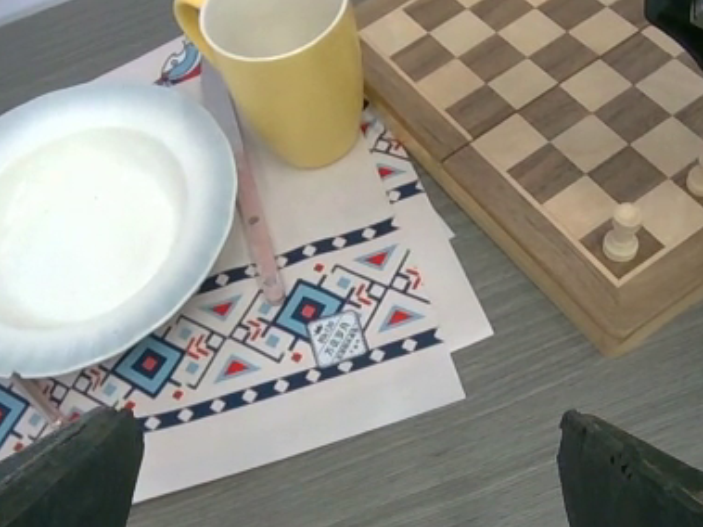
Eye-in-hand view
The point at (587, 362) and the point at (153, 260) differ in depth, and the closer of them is the point at (587, 362).
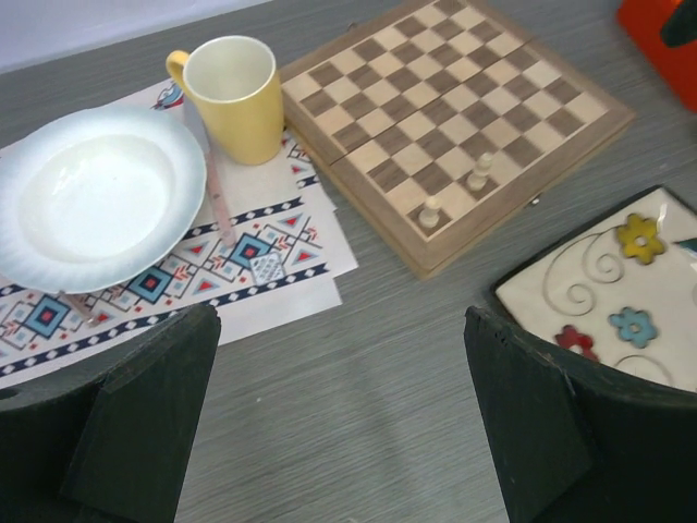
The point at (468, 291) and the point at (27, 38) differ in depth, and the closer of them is the point at (468, 291).
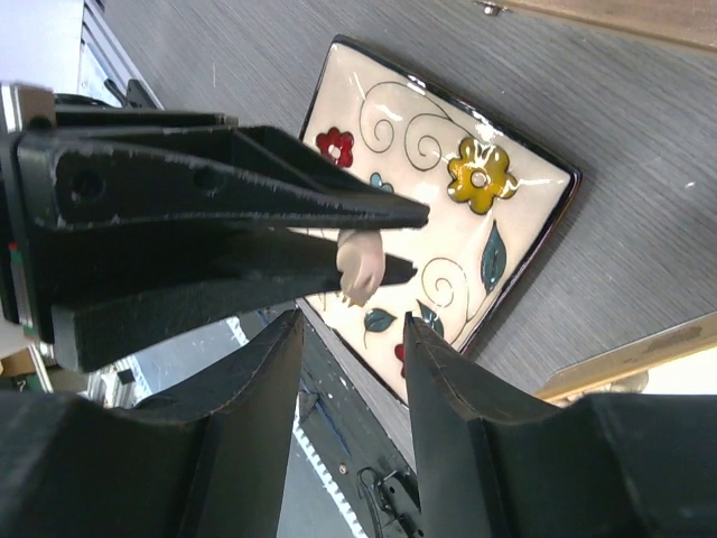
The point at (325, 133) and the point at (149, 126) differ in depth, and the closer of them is the point at (149, 126).
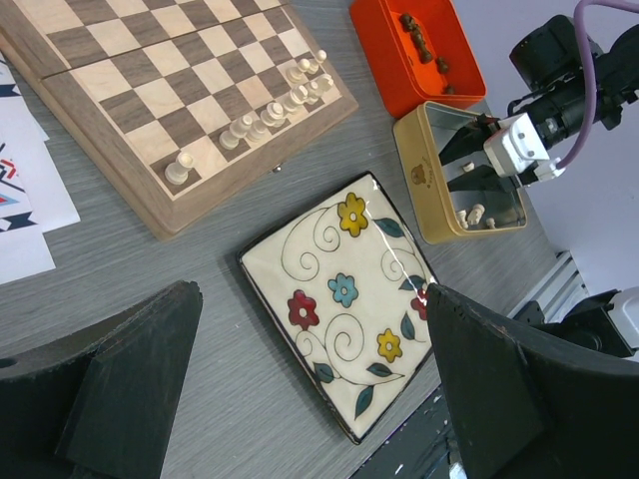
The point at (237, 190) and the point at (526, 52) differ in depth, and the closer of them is the point at (237, 190).
